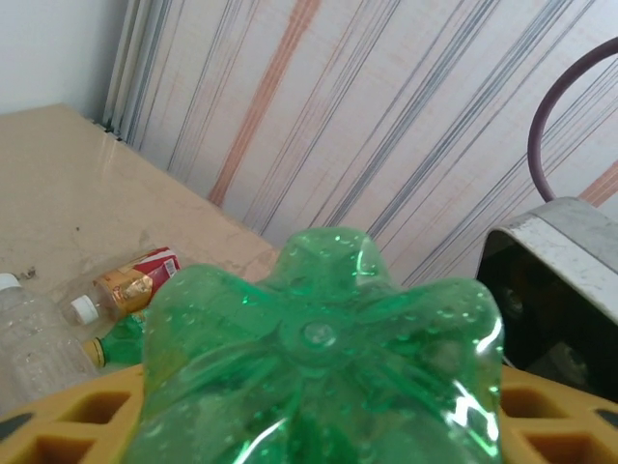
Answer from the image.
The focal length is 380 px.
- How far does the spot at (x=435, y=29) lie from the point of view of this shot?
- 537mm.
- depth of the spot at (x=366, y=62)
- 583mm.
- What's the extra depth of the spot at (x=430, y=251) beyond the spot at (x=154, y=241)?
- 115mm.
